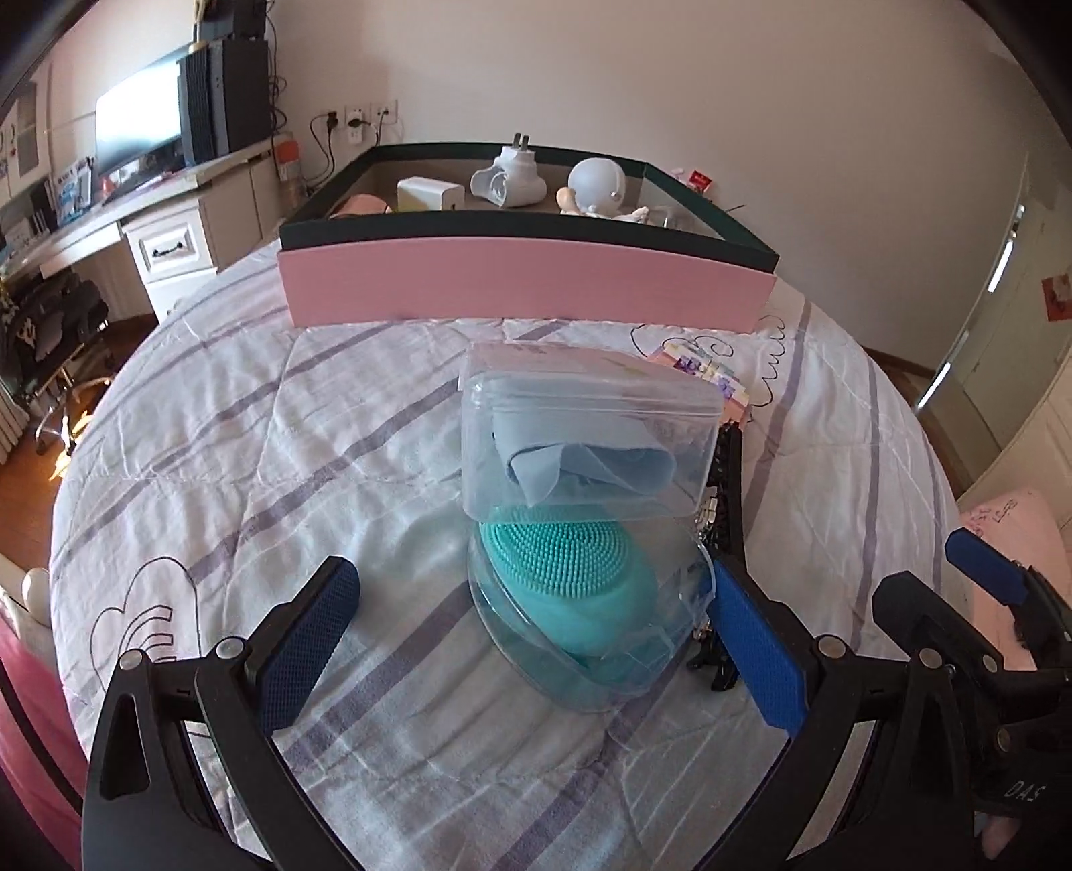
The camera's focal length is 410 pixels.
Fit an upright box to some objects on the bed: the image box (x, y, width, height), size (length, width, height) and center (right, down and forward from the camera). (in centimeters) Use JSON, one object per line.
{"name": "clear plastic container", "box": [460, 342, 264, 181], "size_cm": [6.1, 3.3, 6.1], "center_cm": [1.2, 0.9, 10.9]}

